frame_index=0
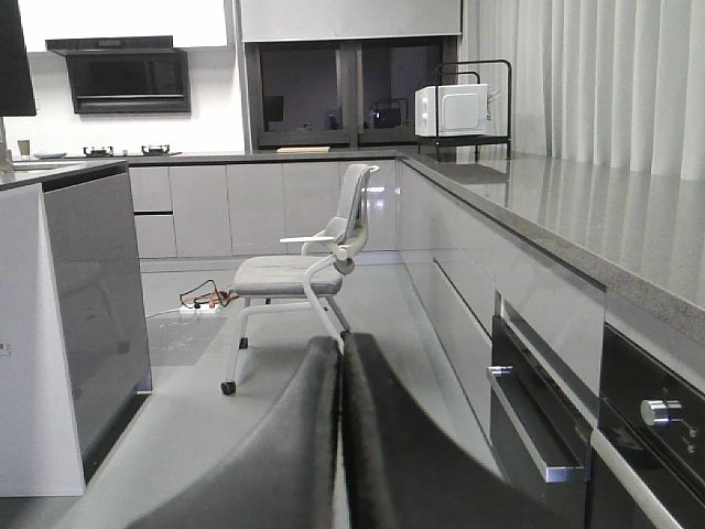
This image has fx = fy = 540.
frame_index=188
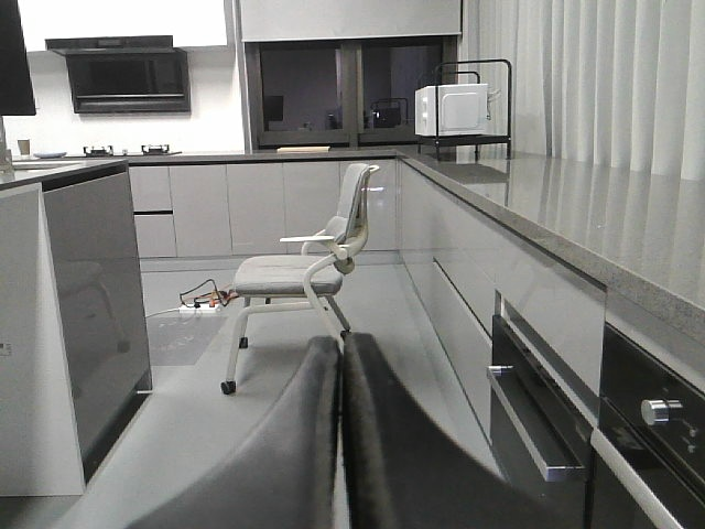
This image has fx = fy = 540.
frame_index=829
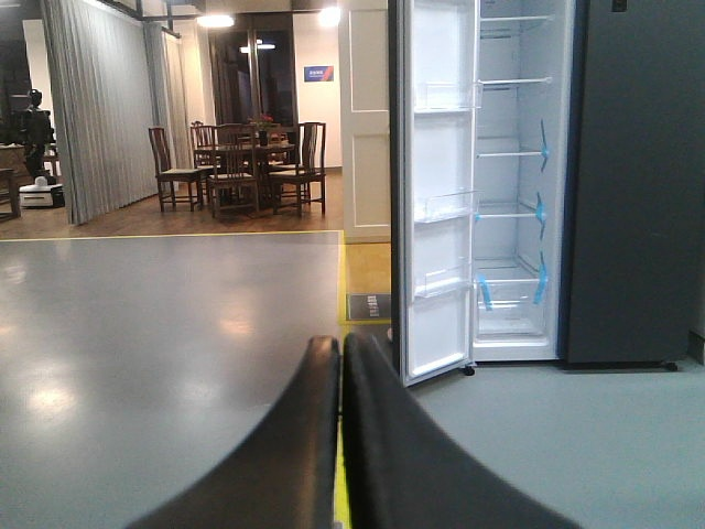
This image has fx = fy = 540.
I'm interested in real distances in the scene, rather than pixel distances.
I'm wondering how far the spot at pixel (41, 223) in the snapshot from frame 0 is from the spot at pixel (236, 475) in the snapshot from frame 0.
Approx. 147 cm.
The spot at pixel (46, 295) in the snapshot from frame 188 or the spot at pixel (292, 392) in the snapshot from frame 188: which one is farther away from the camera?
The spot at pixel (46, 295) in the snapshot from frame 188.
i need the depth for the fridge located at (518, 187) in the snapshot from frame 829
Approx. 254 cm.
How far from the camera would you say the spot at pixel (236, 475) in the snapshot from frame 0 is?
Approx. 7 cm.
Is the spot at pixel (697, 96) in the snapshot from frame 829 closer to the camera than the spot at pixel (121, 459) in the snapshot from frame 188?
No.
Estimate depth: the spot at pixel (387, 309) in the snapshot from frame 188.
Approx. 277 cm.
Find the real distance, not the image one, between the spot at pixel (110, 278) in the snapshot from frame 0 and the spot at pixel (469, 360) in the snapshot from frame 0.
Approx. 118 cm.
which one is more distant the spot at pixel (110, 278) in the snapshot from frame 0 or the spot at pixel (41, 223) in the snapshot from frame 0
The spot at pixel (110, 278) in the snapshot from frame 0.
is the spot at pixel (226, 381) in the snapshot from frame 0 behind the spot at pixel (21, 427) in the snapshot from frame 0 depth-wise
Yes.
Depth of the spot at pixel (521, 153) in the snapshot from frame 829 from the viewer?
Approx. 246 cm.
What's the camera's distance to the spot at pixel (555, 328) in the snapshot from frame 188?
Approx. 97 cm.
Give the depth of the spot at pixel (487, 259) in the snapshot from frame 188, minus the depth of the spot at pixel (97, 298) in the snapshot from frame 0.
-26 cm.
